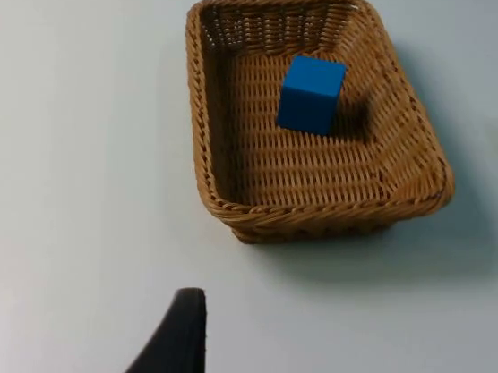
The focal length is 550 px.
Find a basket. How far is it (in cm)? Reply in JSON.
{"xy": [203, 149], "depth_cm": 45.2}
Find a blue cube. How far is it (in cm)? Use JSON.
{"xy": [310, 94], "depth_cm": 50.0}
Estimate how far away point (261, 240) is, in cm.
45.9
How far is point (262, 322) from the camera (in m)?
0.42
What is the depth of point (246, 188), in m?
0.49
